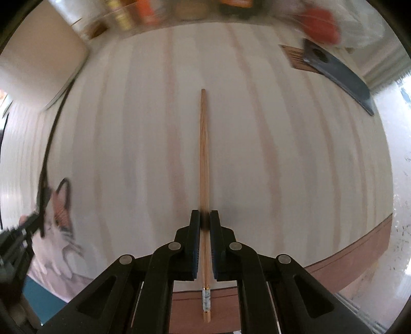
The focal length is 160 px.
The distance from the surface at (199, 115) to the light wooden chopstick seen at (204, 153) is 4.0cm.
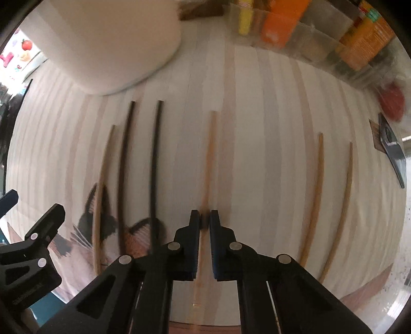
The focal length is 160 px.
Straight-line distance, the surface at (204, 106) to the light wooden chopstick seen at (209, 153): 4.8cm.
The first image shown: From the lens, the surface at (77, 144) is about 15.0cm away.
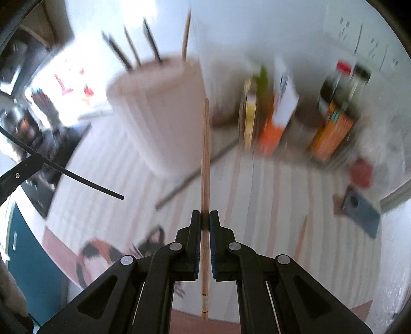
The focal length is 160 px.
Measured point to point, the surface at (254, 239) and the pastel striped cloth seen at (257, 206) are 5.8cm apart.
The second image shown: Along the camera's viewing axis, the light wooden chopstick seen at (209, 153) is 14.0cm out.
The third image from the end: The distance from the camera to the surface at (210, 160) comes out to 14.7cm.
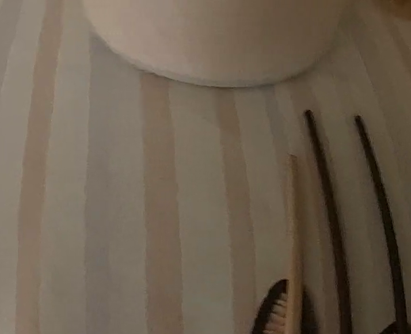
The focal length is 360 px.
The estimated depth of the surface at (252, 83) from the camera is 18.9cm.
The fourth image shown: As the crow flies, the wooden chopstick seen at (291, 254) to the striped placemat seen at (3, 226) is 13.9cm.
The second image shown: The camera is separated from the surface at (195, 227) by 9.7cm.
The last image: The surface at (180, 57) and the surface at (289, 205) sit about 8.8cm from each other.
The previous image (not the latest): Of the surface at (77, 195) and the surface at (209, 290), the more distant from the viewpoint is the surface at (77, 195).
